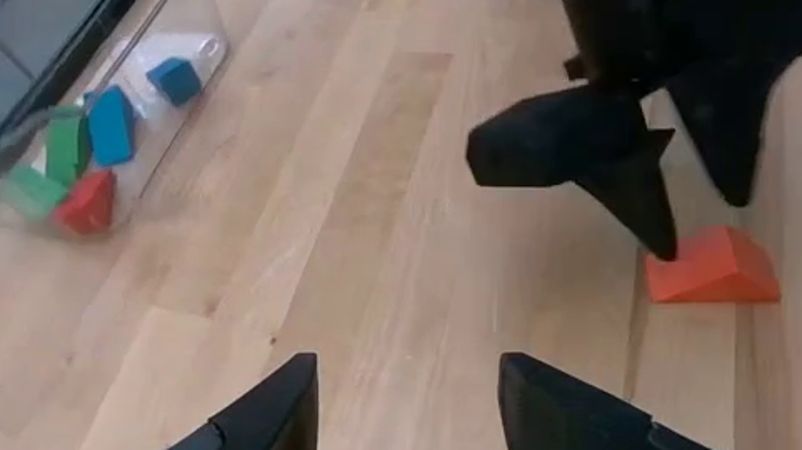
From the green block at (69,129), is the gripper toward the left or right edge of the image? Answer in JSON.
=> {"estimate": "right"}
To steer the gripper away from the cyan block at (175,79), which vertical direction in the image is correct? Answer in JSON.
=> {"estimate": "down"}
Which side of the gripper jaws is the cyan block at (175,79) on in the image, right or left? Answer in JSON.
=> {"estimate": "left"}
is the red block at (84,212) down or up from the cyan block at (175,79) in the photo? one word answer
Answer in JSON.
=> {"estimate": "down"}
